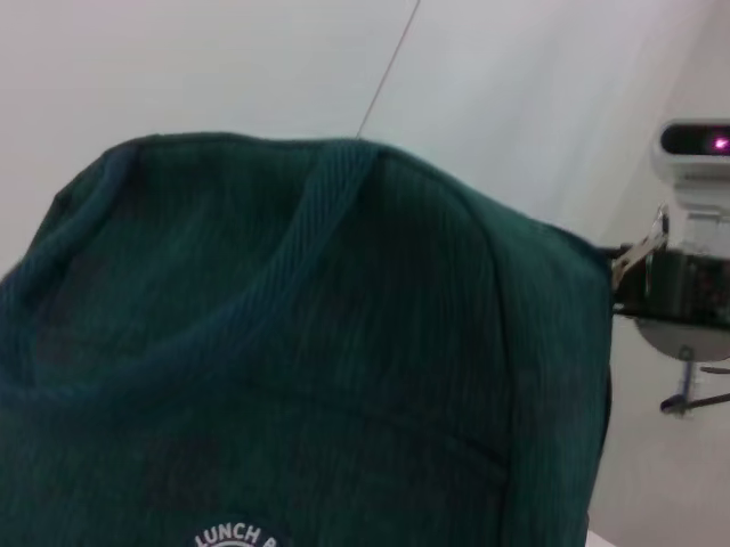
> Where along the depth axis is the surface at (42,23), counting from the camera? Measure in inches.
16.1
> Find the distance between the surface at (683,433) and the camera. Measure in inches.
57.7
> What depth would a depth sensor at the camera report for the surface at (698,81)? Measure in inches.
61.5
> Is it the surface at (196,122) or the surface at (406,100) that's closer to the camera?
surface at (196,122)
